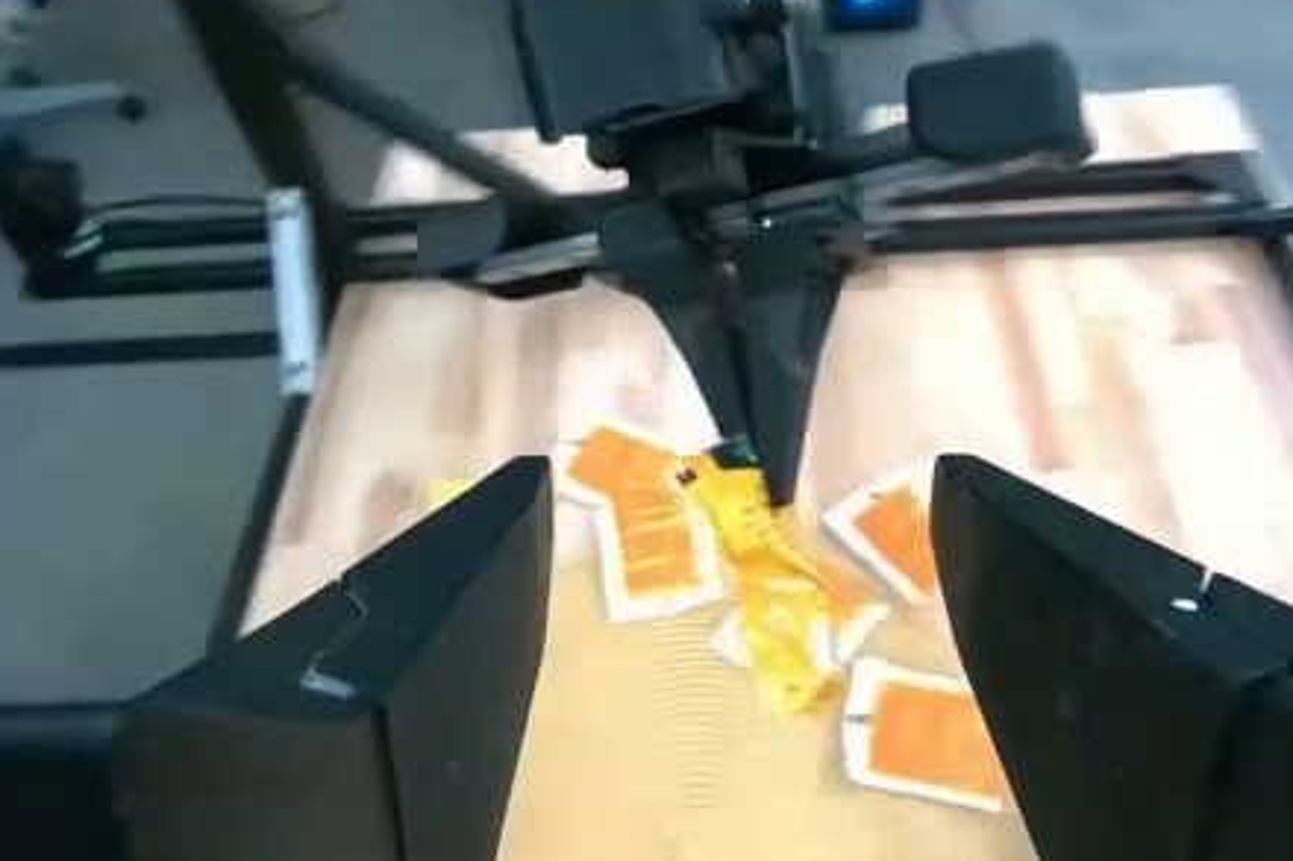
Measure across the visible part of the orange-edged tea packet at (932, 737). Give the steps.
True span ≈ 6.5 cm
Opposite edges: (921, 795), (945, 677)
Span in pixels = √((945 − 921)² + (795 − 677)²) = 120 px
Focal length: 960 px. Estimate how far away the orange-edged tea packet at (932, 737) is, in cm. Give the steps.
Distance from the camera = focal length × true span / span in pixels = 960 × 6.5 / 120 = 52.0 cm
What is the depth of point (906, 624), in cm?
56.5
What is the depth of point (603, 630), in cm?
58.1
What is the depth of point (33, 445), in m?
1.79
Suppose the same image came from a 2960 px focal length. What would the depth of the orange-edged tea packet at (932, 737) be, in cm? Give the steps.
Distance from the camera = focal length × true span / span in pixels = 2960 × 6.5 / 120 = 160.3 cm
